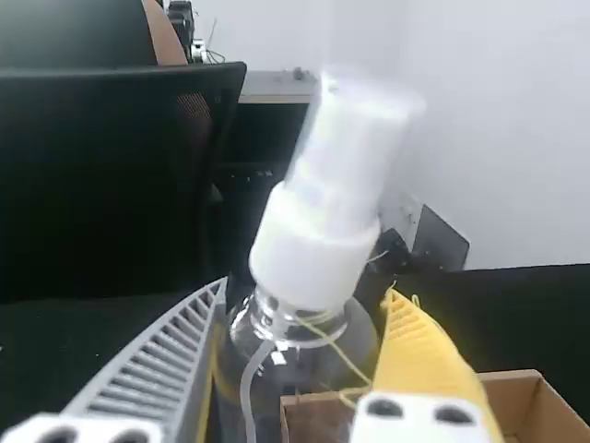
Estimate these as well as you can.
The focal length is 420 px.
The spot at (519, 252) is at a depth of eighty-six centimetres.
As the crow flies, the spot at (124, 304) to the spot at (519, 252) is seventy-eight centimetres.
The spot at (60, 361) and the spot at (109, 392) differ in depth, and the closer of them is the spot at (109, 392).
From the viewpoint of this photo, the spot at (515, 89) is eighty-three centimetres away.
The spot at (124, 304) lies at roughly thirty-eight centimetres from the camera.
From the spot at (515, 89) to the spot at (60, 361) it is eighty-eight centimetres.
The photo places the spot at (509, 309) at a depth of forty centimetres.
